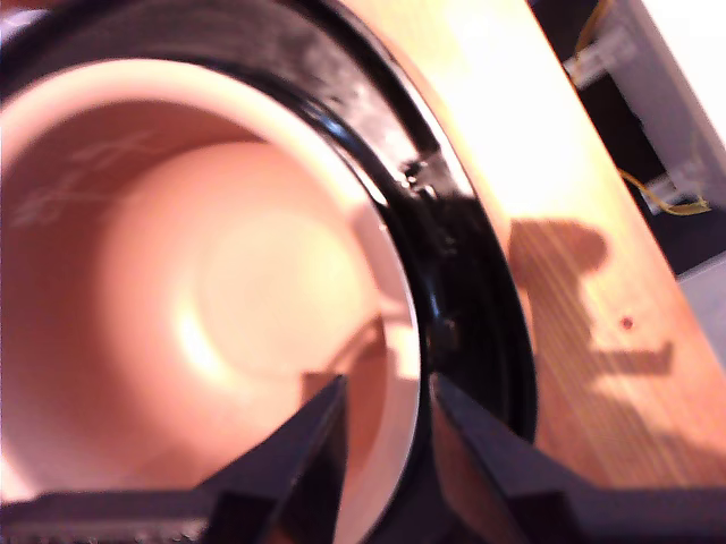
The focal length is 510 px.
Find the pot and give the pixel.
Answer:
(205, 285)

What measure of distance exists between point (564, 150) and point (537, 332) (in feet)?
0.36

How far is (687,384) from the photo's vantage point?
0.31 m

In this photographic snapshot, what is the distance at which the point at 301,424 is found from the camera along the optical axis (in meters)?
0.10

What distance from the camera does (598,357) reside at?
0.31m

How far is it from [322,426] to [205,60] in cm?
11.6

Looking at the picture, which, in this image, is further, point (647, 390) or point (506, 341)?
point (647, 390)

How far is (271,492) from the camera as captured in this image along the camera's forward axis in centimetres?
7.9

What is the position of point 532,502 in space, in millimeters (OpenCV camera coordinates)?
(22, 31, 68)

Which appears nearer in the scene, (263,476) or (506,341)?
(263,476)

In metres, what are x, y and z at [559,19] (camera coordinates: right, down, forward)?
(0.322, -0.418, 0.862)

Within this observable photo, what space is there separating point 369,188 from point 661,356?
0.804 feet

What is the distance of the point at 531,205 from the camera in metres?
0.31

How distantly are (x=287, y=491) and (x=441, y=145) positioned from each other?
10.3 centimetres

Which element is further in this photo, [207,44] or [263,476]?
[207,44]

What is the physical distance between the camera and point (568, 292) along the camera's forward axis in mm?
311

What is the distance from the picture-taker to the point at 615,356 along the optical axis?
0.31 meters

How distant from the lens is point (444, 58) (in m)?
0.30
